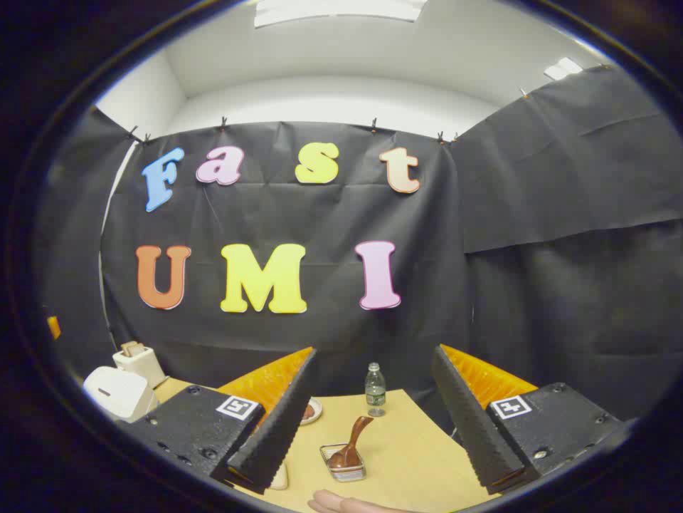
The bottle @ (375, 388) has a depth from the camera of 0.554 meters.
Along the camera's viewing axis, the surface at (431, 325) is 0.911 meters out.
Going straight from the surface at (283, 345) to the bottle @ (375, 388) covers 0.419 meters.
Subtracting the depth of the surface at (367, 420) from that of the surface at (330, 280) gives 0.556 meters.
